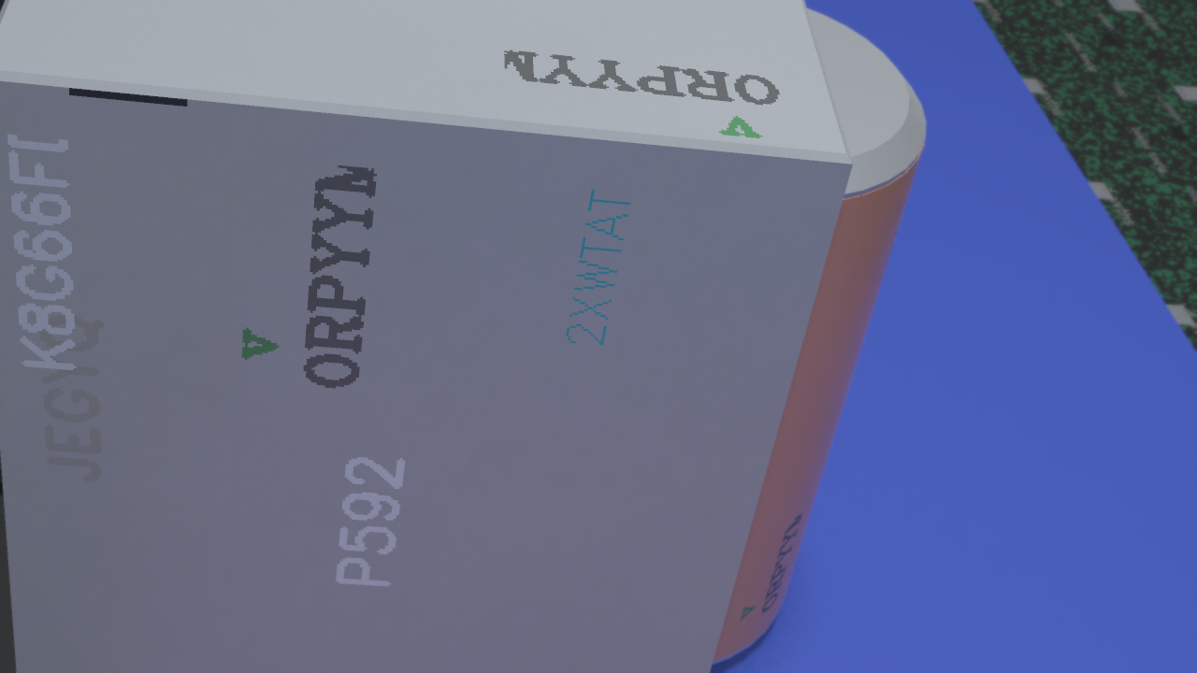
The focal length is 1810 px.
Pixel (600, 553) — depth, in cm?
23.7 cm
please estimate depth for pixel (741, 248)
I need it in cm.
20.7 cm
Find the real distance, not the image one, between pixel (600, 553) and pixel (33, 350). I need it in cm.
7.6 cm
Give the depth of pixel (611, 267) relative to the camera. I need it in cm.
20.8 cm
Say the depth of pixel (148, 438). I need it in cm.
22.0 cm
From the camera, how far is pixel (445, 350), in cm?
21.4 cm
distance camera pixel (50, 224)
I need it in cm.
20.0 cm
